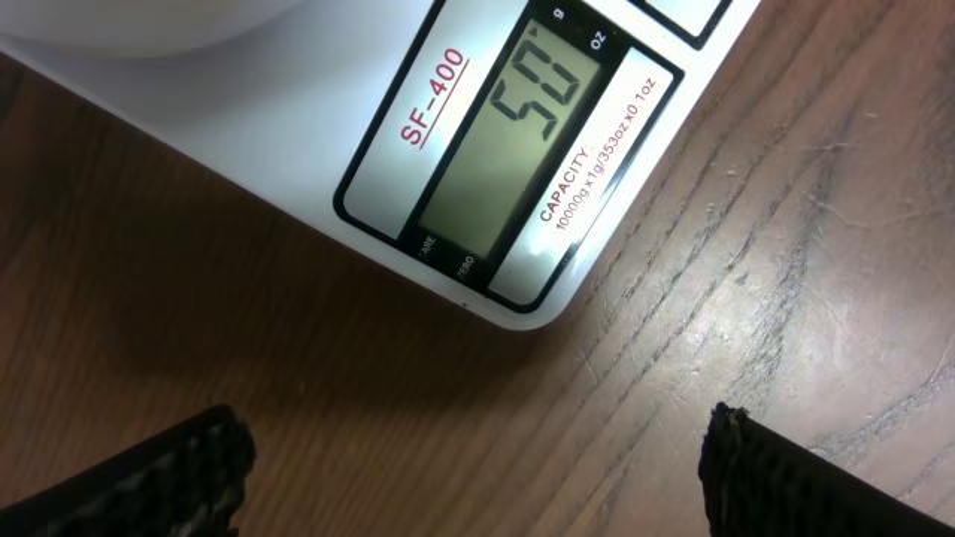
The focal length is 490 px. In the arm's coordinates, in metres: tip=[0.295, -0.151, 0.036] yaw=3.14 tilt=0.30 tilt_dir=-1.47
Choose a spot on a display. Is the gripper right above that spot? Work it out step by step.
Display: pixel (531, 103)
Where the gripper would land: (482, 357)
Error right in the image: about 0.012 m
Error up in the image: about 0.069 m
Image right, in the arm's axes = (cos(yaw), sin(yaw)) = (cos(3.14), sin(3.14)) = (-1.000, 0.002)
Image up, in the arm's axes = (-sin(yaw), cos(yaw)) = (-0.002, -1.000)
Move = error right * image right + error up * image up = 0.012 * (-1.000, 0.002) + 0.069 * (-0.002, -1.000) = (-0.012, -0.069) m
Target = tip + move = (0.295, -0.151) + (-0.012, -0.069) = (0.283, -0.220) m
Length of the move = sqrt((-0.012)^2 + (-0.069)^2) = 0.070 m
Lined up (within 0.02 m)? 0.070 >= 0.02, so no
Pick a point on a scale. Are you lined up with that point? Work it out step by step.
Scale: pixel (452, 127)
Where the gripper would land: (482, 357)
Error right in the image: about -0.007 m
Error up in the image: about 0.063 m
Image right, in the arm's axes = (cos(yaw), sin(yaw)) = (cos(3.14), sin(3.14)) = (-1.000, 0.002)
Image up, in the arm's axes = (-sin(yaw), cos(yaw)) = (-0.002, -1.000)
Move = error right * image right + error up * image up = -0.007 * (-1.000, 0.002) + 0.063 * (-0.002, -1.000) = (0.007, -0.063) m
Target = tip + move = (0.295, -0.151) + (0.007, -0.063) = (0.302, -0.214) m
Length of the move = sqrt(0.007^2 + (-0.063)^2) = 0.063 m
Lined up (within 0.02 m)? 0.063 >= 0.02, so no
